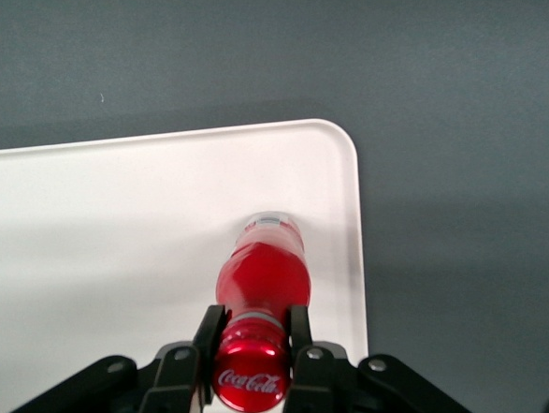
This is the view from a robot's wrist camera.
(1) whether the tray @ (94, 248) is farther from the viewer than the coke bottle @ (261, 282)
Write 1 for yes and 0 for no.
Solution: 1
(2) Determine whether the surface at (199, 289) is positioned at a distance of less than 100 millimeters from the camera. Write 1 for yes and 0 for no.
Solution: 0
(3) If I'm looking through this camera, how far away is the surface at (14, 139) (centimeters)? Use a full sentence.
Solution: The z-distance from the camera to the surface at (14, 139) is 28.7 centimeters.
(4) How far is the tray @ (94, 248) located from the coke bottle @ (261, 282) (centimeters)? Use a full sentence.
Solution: Between the tray @ (94, 248) and the coke bottle @ (261, 282), the distance is 20.1 centimeters.
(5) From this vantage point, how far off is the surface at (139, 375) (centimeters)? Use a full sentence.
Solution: The surface at (139, 375) is at a depth of 10.6 centimeters.
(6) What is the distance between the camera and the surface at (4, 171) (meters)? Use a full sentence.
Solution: From the lens, the surface at (4, 171) is about 0.290 meters away.
